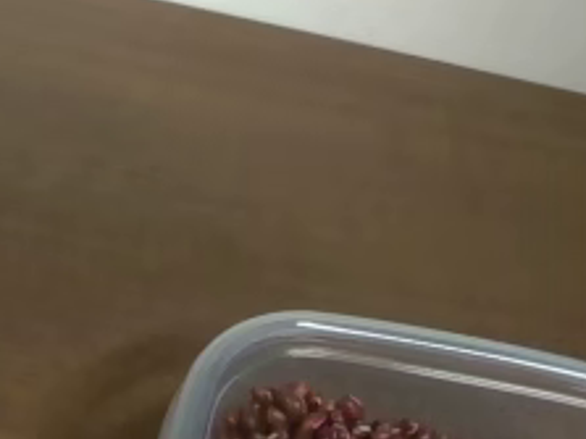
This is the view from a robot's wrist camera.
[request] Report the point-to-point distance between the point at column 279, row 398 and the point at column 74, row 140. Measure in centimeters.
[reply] 23.5 cm.
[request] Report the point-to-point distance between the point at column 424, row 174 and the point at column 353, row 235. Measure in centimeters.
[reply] 8.3 cm.
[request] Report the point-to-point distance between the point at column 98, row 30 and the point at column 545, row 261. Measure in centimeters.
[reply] 31.2 cm.
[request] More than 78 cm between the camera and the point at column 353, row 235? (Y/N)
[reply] N.
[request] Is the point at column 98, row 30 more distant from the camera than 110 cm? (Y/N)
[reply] N.
